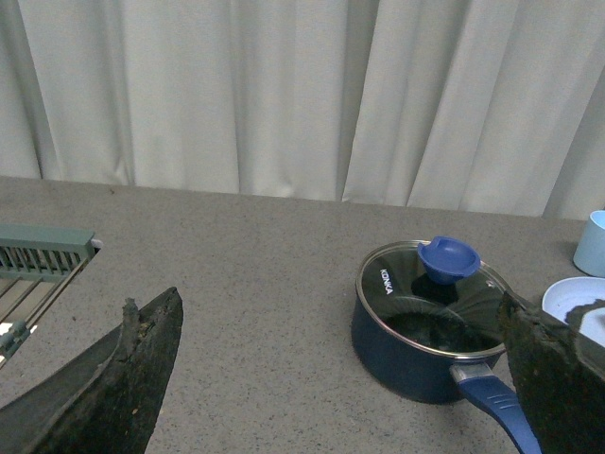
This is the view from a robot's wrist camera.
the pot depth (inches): 13.8
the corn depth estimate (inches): not in this picture
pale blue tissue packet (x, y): no pale blue tissue packet in this image
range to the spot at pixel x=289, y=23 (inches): 22.2
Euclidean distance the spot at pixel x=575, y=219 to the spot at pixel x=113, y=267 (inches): 32.7
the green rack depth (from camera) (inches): 23.4
